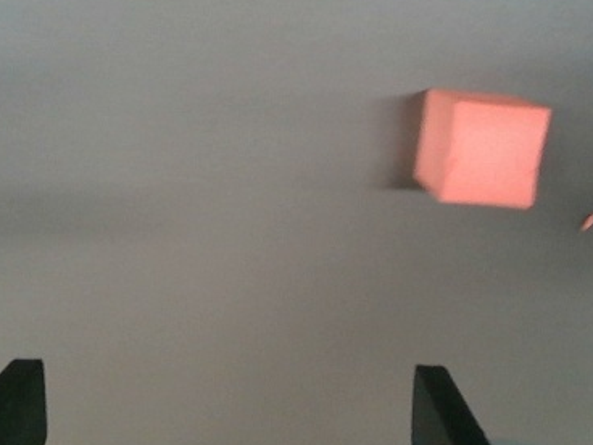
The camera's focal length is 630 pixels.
What lateral offset do the fingertips have to make up to be aligned with the orange block? Give it in centimetres. A rough figure will do. -> Right: 14 cm
In this wrist-cam shot, is the tiny orange crumb on the left or the right side of the fingers? -> Right
How far into the scene is the orange block, counting from the camera? Give it in centimetres. A rough figure will do. -> 37 cm
how far ahead of the gripper tips is the tiny orange crumb along its axis
Give it in centimetres. A rough figure will do. -> 29 cm
